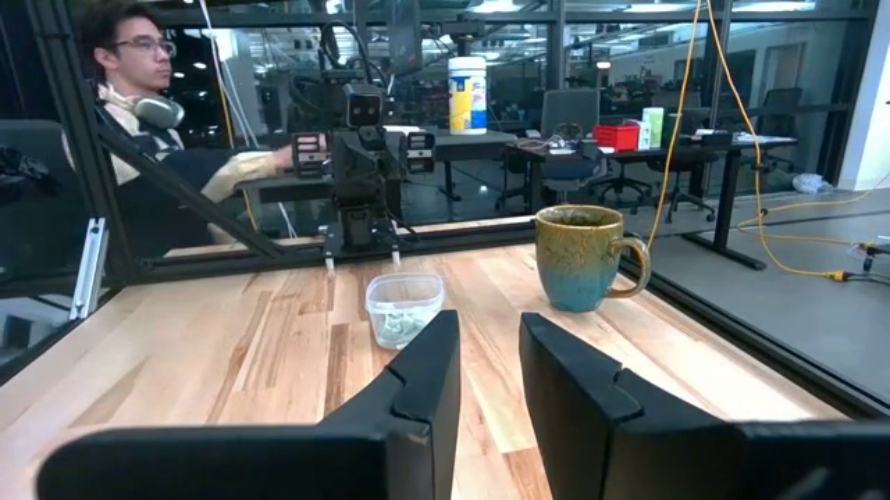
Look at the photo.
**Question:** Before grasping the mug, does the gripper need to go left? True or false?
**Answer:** False

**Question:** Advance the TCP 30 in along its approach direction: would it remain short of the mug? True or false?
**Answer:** False

